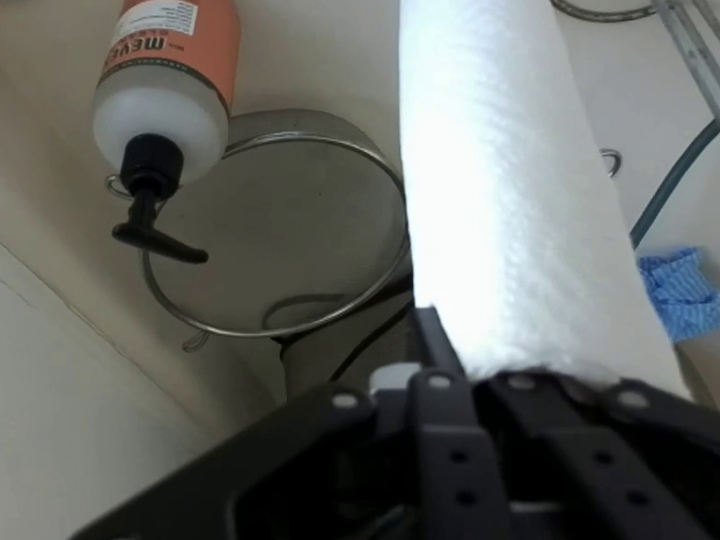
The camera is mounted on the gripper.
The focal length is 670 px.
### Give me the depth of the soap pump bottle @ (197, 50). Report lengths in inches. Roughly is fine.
Depth: 12 in.

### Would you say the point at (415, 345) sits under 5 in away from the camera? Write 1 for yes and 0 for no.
0

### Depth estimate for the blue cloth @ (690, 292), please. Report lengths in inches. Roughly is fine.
Roughly 22 in from the viewpoint.

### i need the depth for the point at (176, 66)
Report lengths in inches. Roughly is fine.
Approximately 12 in.

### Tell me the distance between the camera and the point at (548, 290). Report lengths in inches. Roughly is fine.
I'd estimate 6 in.

